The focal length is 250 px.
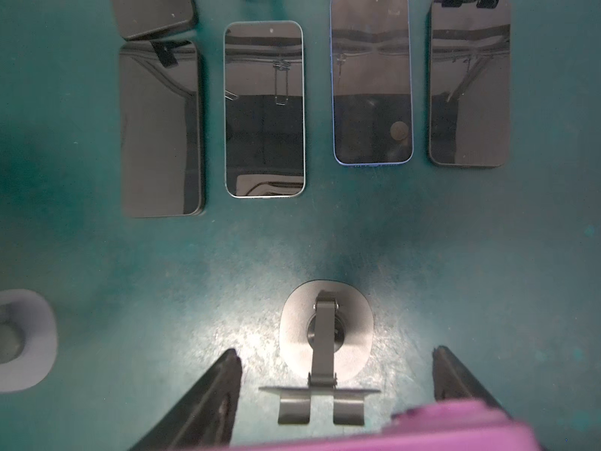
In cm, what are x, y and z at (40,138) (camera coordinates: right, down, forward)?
(-23.6, -7.6, 26.9)

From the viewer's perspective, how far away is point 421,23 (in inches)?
8.63

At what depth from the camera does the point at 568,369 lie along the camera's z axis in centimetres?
19.6

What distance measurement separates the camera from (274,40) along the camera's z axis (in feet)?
0.770

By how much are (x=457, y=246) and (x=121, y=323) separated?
0.308 meters

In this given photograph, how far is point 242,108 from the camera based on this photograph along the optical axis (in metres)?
0.238

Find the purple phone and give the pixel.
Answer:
[451, 426]

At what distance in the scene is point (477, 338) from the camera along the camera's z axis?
0.207 metres

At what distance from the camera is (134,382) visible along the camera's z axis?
0.251 meters

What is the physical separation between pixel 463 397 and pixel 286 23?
282mm

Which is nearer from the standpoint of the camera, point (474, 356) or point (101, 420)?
point (474, 356)

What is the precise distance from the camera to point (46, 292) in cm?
26.4

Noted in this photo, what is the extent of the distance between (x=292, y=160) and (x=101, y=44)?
20.9 cm

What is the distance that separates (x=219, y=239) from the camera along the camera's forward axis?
242 millimetres

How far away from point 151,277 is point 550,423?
374 mm

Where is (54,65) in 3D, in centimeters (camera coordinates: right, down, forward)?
(-22.6, -14.0, 26.8)

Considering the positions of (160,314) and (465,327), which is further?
(160,314)
